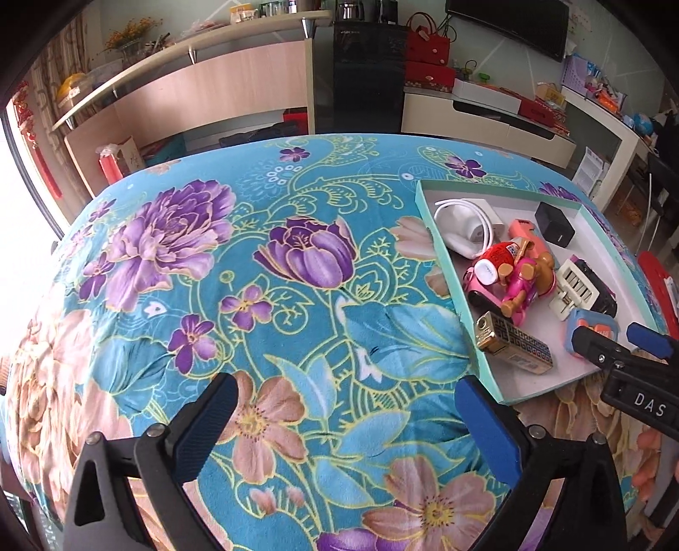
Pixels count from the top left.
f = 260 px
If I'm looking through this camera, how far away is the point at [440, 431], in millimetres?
142 millimetres

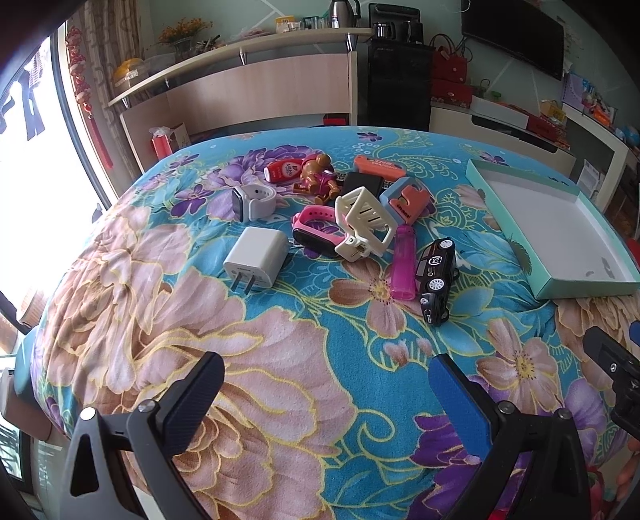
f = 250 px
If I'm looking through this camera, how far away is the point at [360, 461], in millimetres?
112 millimetres

